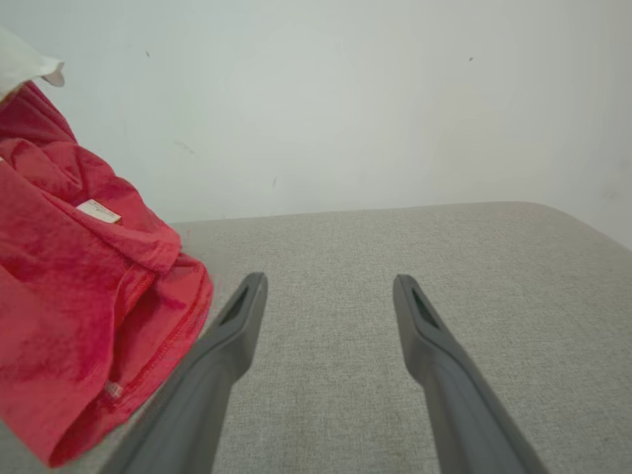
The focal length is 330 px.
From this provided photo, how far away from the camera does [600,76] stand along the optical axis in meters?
0.54

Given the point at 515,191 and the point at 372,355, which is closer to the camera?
the point at 372,355

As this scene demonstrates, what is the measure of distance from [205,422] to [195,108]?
2.017ft

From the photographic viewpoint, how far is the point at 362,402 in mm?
191

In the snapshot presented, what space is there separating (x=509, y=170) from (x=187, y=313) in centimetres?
64.0

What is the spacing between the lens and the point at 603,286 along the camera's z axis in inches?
10.45

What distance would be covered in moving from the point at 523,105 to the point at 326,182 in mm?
390

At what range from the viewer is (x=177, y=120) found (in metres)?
0.60

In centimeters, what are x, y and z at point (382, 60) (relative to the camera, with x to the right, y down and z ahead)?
(11.2, -30.0, 54.3)

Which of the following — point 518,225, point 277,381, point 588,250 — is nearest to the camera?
point 277,381

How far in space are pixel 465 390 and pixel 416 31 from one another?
601mm

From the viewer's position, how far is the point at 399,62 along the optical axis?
543 millimetres

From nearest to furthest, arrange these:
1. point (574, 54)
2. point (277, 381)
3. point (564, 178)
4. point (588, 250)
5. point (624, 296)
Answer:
point (277, 381), point (624, 296), point (588, 250), point (574, 54), point (564, 178)

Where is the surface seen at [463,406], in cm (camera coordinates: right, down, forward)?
(3.1, 3.5, 6.6)

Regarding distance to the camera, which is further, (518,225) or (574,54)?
(574,54)

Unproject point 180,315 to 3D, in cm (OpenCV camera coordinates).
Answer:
(-10.0, 5.7, 24.4)

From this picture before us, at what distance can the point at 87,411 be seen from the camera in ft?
0.60

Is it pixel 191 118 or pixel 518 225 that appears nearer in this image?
pixel 518 225

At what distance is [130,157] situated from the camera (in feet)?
2.06

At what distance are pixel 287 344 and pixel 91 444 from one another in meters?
0.12

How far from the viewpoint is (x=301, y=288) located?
11.14 inches

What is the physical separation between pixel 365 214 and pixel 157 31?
457 millimetres

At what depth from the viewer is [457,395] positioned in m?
0.07
